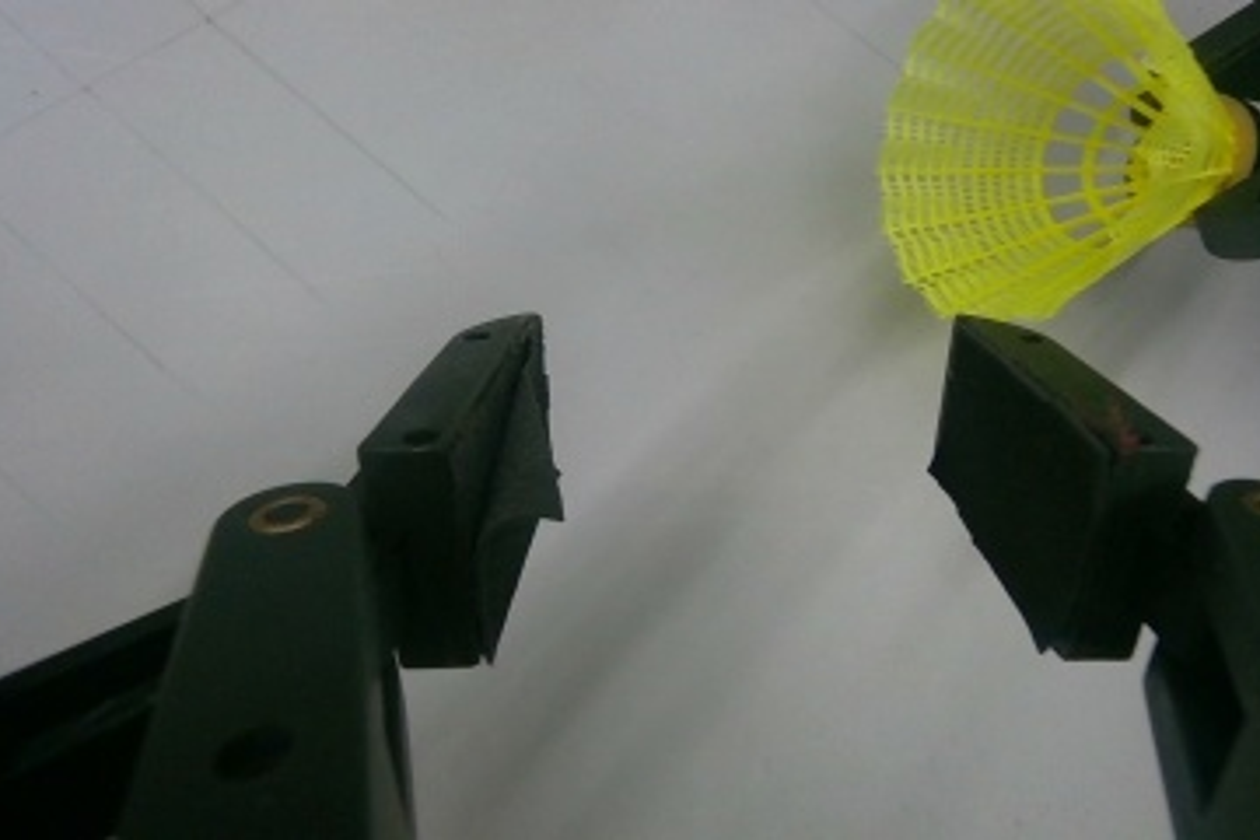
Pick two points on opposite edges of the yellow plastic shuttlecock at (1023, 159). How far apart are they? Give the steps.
Physical size ≈ 6.7 cm
Endpoints: (883, 159), (1240, 159)
Apparent size = 1240 − 883 = 357 px
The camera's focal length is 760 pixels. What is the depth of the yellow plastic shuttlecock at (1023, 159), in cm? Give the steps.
Depth = focal length × physical size / apparent size = 760 × 6.7 / 357 = 14.3 cm
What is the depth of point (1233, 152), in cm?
14.5
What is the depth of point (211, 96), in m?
0.167
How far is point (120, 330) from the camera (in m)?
0.147
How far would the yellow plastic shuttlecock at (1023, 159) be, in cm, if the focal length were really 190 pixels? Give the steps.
Depth = focal length × physical size / apparent size = 190 × 6.7 / 357 = 3.6 cm
